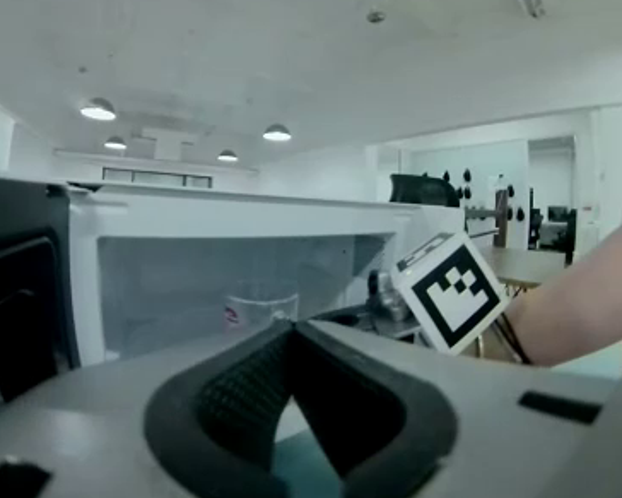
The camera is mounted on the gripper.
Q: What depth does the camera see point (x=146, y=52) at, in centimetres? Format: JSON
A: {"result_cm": 259.7}
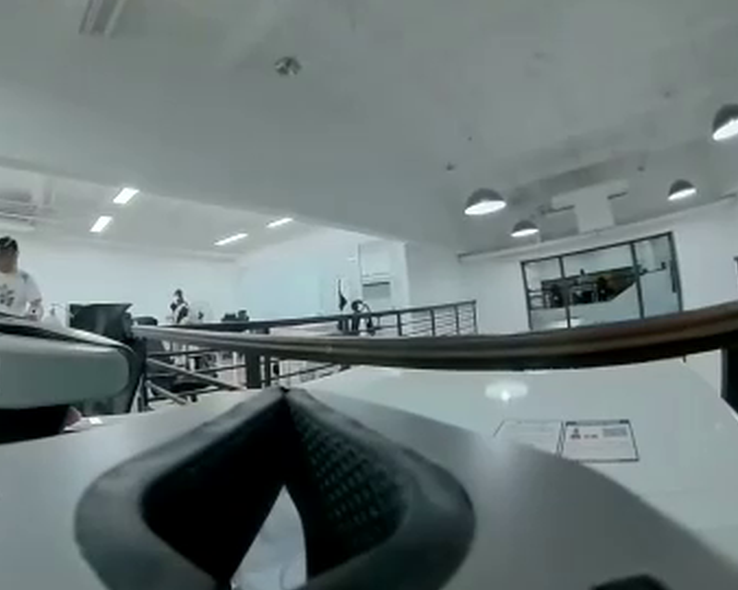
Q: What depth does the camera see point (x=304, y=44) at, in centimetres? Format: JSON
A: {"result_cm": 222.5}
